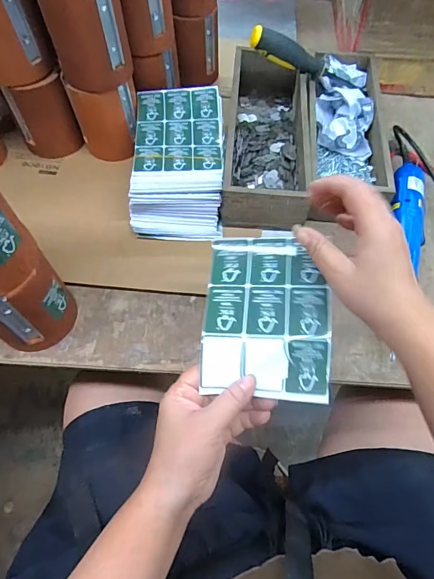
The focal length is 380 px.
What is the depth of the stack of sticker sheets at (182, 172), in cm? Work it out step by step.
Edges: (176, 88), (176, 240)
Actual span parallel to the image plane ≈ 19.1 cm
Span in pixels = 240 - 88 = 152 px
Depth = focal length * actual span / span in pixels = 380 * 19.1 / 152 = 47.8 cm
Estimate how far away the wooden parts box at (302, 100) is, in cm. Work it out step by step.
Edges: (250, 48), (250, 228)
Actual span parallel to the image plane ≈ 24.7 cm
Span in pixels = 228 - 48 = 180 px
Depth = focal length * actual span / span in pixels = 380 * 24.7 / 180 = 52.1 cm
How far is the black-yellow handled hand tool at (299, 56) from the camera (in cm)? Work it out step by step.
Edges: (250, 36), (366, 86)
Actual span parallel to the image plane ≈ 17.4 cm
Span in pixels = sqrt((366 - 250)^2 + (86 - 36)^2) = 126 px
Depth = focal length * actual span / span in pixels = 380 * 17.4 / 126 = 52.5 cm
